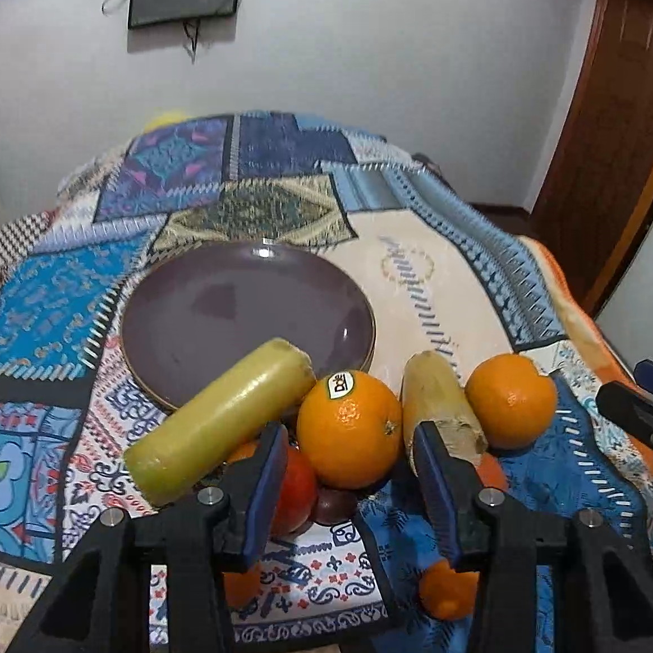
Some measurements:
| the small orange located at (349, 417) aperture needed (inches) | 2.1 |
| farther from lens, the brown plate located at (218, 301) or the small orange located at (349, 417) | brown plate |
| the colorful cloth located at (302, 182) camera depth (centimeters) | 47.4 |
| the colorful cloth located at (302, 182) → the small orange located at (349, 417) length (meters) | 0.423 |
